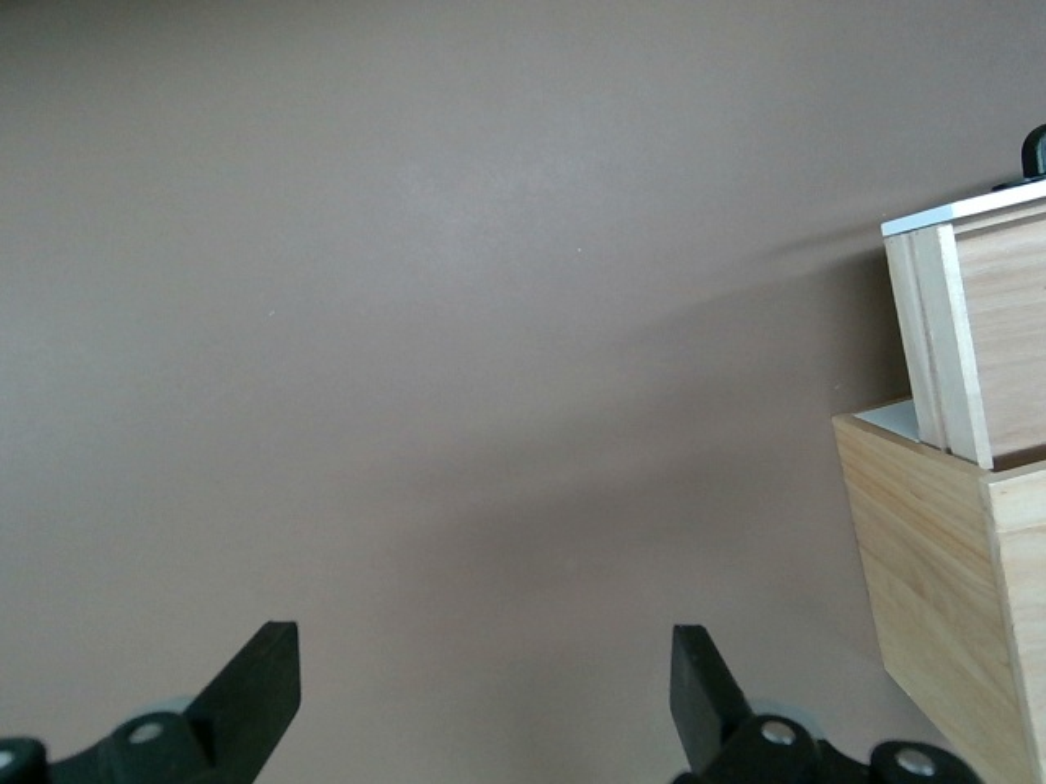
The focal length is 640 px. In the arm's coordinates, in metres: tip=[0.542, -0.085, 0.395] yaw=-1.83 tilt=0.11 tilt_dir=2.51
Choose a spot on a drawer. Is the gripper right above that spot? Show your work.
Drawer: at (981, 327)
Where the gripper would land: (534, 383)
Offset right in the image ~ 0.297 m
Offset up in the image ~ 0.053 m
Image right, in the arm's axes = (cos(yaw), sin(yaw)) = (cos(-1.83), sin(-1.83)) = (-0.256, -0.967)
Image up, in the arm's axes = (-sin(yaw), cos(yaw)) = (0.967, -0.256)
Move = offset right * image right + offset up * image up = 0.297 * (-0.256, -0.967) + 0.053 * (0.967, -0.256) = (-0.025, -0.301) m
Target = tip + move = (0.542, -0.085) + (-0.025, -0.301) = (0.517, -0.386) m
Length of the move = sqrt((-0.025)**2 + (-0.301)**2) = 0.302 m
Lined up (within 0.02 m)? 0.302 >= 0.02, so no
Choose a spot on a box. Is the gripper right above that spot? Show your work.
Box: at (948, 557)
Where the gripper would land: (534, 383)
Offset right in the image ~ 0.285 m
Offset up in the image ~ -0.101 m
Image right, in the arm's axes = (cos(yaw), sin(yaw)) = (cos(-1.83), sin(-1.83)) = (-0.256, -0.967)
Image up, in the arm's axes = (-sin(yaw), cos(yaw)) = (0.967, -0.256)
Move = offset right * image right + offset up * image up = 0.285 * (-0.256, -0.967) + (-0.101) * (0.967, -0.256) = (-0.171, -0.250) m
Target = tip + move = (0.542, -0.085) + (-0.171, -0.250) = (0.371, -0.335) m
Length of the move = sqrt((-0.171)**2 + (-0.250)**2) = 0.303 m
Lined up (within 0.02 m)? 0.303 >= 0.02, so no
